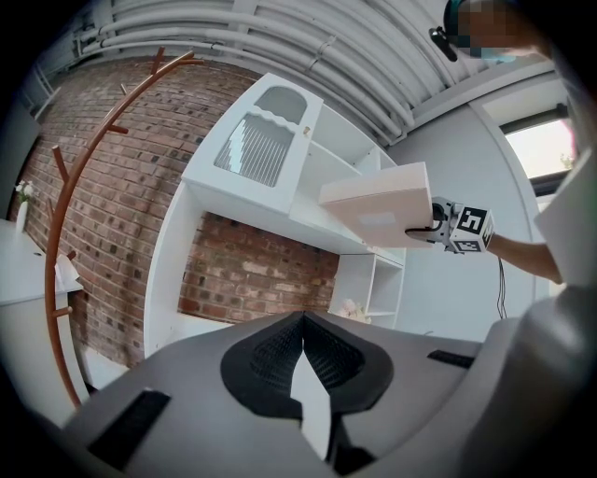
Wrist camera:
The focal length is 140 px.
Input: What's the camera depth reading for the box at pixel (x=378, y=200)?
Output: 24.7 centimeters, roughly.
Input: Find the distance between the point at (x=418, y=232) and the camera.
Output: About 27.7 centimeters from the camera.
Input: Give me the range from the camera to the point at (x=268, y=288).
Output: It's about 64.8 centimeters away.
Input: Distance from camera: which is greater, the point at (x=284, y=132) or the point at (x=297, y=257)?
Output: The point at (x=297, y=257) is further away.
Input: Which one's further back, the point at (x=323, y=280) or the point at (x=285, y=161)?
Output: The point at (x=323, y=280) is farther.
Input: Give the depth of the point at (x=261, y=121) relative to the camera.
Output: About 37.4 centimeters.
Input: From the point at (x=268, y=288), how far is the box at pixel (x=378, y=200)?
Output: Best guess: 59.3 centimeters.
